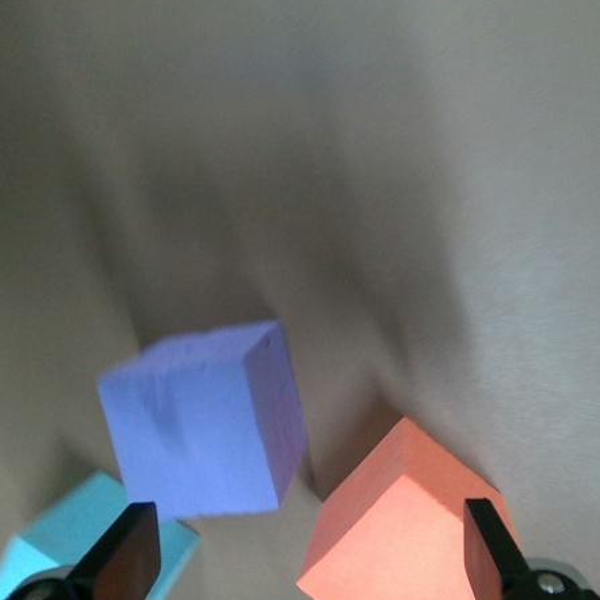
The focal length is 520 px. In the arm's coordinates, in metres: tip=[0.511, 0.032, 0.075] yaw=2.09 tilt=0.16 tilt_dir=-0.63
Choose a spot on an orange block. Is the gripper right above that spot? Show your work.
Orange block: pixel (400, 546)
Going straight down, the gripper lands at: (346, 416)
Offset right in the picture ≈ 0.027 m
Offset up in the picture ≈ -0.026 m
Picture right, in the arm's axes = (cos(yaw), sin(yaw)) = (cos(2.09), sin(2.09)) = (-0.496, 0.868)
Picture up, in the arm's axes = (-sin(yaw), cos(yaw)) = (-0.868, -0.496)
Move = offset right · picture right + offset up · picture up = 0.027 · (-0.496, 0.868) + (-0.026) · (-0.868, -0.496) = (0.009, 0.036) m
New position = tip + move = (0.511, 0.032) + (0.009, 0.036) = (0.520, 0.068) m
Length of the move = √(0.009² + 0.036²) = 0.037 m
Lined up (within 0.02 m)? 0.037 ≥ 0.02, so no
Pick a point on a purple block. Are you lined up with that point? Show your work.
Purple block: pixel (203, 422)
Going straight down, the gripper lands at: (346, 416)
Offset right in the picture ≈ -0.043 m
Offset up in the picture ≈ 0.019 m
Picture right, in the arm's axes = (cos(yaw), sin(yaw)) = (cos(2.09), sin(2.09)) = (-0.496, 0.868)
Picture up, in the arm's axes = (-sin(yaw), cos(yaw)) = (-0.868, -0.496)
Move = offset right · picture right + offset up · picture up = -0.043 · (-0.496, 0.868) + 0.019 · (-0.868, -0.496) = (0.005, -0.047) m
New position = tip + move = (0.511, 0.032) + (0.005, -0.047) = (0.516, -0.015) m
Length of the move = √(0.005² + (-0.047)²) = 0.047 m
Lined up (within 0.02 m)? 0.047 ≥ 0.02, so no
